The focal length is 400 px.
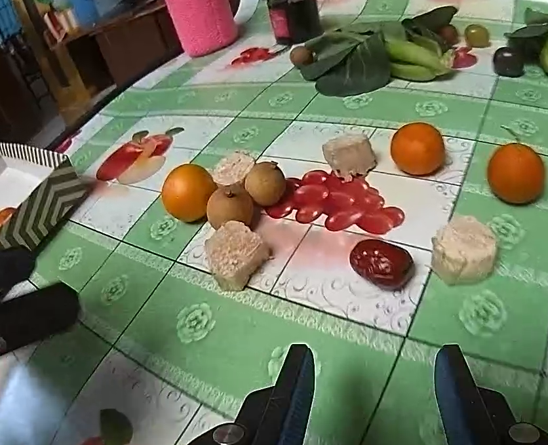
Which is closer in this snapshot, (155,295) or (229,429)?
(229,429)

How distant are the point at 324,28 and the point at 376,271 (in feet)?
1.298

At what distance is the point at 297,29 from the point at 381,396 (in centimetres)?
40.5

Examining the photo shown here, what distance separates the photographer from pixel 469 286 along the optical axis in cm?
15.9

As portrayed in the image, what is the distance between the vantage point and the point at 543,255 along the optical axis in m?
0.156

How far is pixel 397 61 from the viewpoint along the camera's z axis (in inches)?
11.72

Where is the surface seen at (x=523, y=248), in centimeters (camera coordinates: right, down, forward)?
(11.5, 1.1, 16.2)

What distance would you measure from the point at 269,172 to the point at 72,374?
15.7cm

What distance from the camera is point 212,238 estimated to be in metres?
0.201

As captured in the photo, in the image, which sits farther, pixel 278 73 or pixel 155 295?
pixel 278 73

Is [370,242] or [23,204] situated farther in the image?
[23,204]

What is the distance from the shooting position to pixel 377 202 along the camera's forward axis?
211mm

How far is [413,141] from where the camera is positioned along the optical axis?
20.6 centimetres

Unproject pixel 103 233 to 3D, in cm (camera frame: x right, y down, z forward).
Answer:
(-12.4, 0.6, 27.4)

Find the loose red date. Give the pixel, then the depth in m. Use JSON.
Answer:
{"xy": [381, 263], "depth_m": 0.164}

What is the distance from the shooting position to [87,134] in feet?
1.408

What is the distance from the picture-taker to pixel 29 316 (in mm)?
123

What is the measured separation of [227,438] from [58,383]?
0.163m
